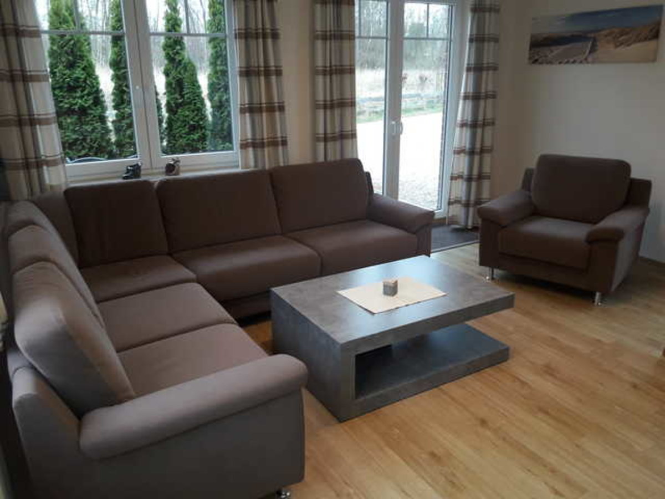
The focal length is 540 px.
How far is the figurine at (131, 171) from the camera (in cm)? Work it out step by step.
Opposite edges: (122, 175), (141, 175)
True span ~ 13.6 cm
Apparent span = 141 - 122 = 19 px
Depth = focal length * true span / apparent span = 540 * 13.6 / 19 = 386.5 cm
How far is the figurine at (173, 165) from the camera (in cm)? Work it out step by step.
Opposite edges: (172, 158), (172, 176)
True span ~ 13.2 cm
Apparent span = 176 - 158 = 18 px
Depth = focal length * true span / apparent span = 540 * 13.2 / 18 = 396.0 cm
